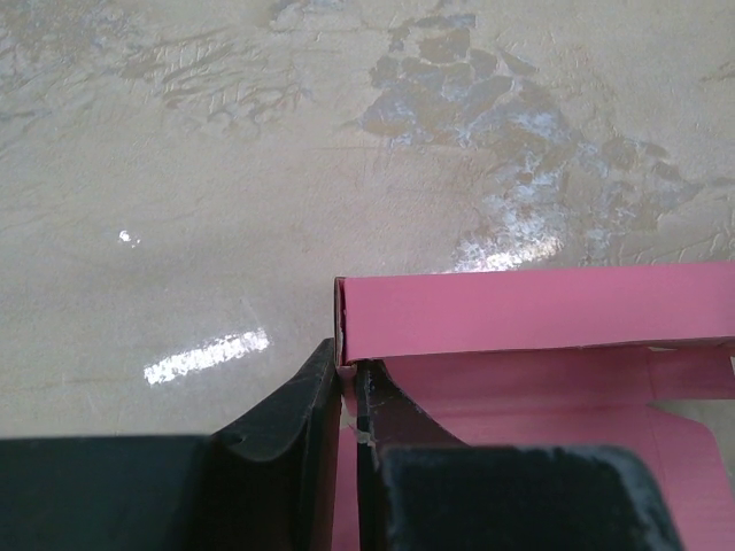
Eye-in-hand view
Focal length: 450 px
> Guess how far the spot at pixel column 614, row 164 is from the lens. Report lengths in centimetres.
22.4cm
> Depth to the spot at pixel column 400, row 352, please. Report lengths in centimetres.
10.8cm
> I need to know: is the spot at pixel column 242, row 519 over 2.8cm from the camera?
yes
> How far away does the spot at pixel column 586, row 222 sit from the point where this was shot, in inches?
8.5in
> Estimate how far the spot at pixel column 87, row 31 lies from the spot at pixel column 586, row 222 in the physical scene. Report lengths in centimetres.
27.6cm
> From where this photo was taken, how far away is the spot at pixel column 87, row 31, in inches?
9.2in
